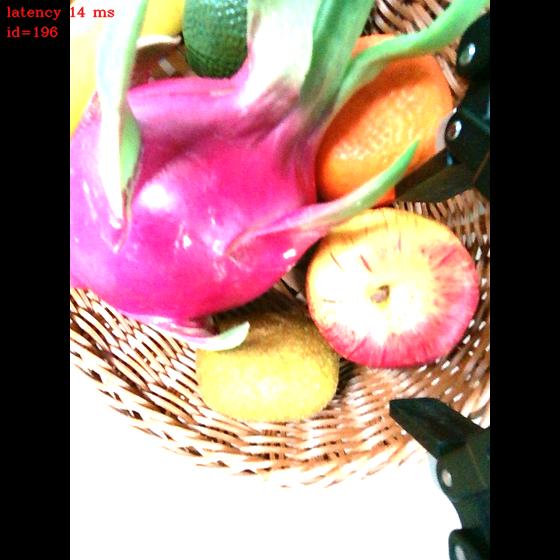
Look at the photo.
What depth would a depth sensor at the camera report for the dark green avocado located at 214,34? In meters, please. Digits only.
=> 0.147
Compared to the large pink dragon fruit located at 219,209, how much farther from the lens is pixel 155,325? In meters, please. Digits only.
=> 0.031
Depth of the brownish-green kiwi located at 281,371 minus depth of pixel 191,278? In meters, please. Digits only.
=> 0.027
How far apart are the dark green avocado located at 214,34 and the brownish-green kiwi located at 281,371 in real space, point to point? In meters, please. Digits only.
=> 0.150
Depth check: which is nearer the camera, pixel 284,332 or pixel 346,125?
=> pixel 346,125
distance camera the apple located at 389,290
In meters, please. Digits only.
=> 0.142
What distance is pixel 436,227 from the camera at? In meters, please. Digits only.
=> 0.138
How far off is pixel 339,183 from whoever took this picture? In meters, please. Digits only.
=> 0.140
